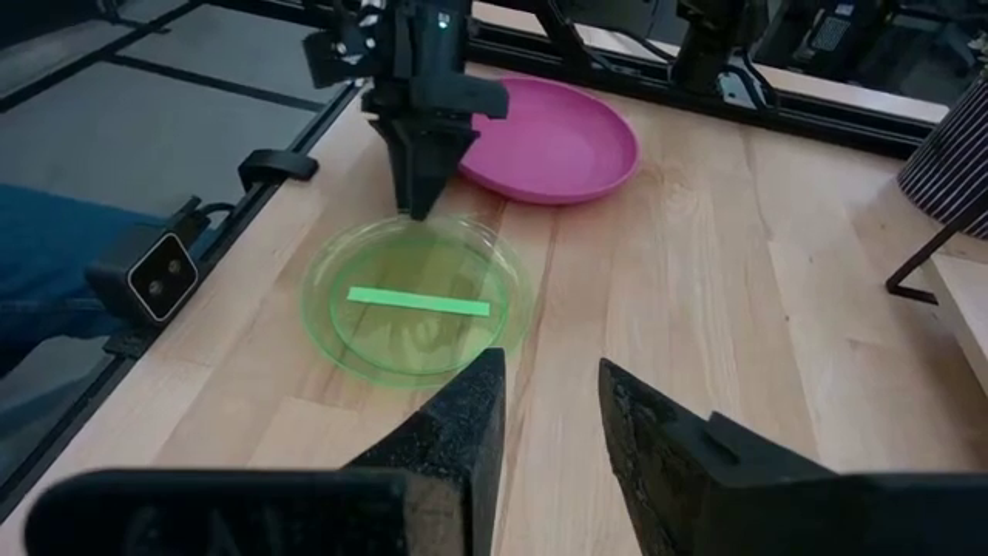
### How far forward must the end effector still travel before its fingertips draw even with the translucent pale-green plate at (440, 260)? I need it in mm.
About 261 mm.

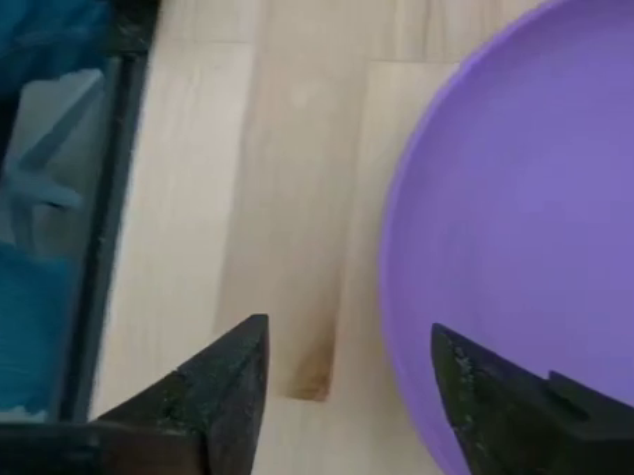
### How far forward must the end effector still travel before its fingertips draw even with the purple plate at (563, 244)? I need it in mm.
About 52 mm.

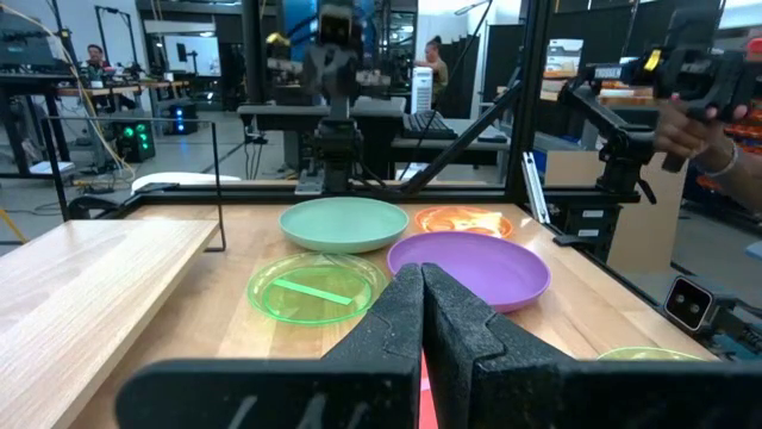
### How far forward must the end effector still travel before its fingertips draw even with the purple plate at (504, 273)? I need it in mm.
About 340 mm.

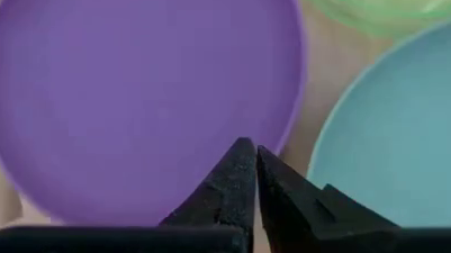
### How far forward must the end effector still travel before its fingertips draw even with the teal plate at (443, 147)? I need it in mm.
About 67 mm.

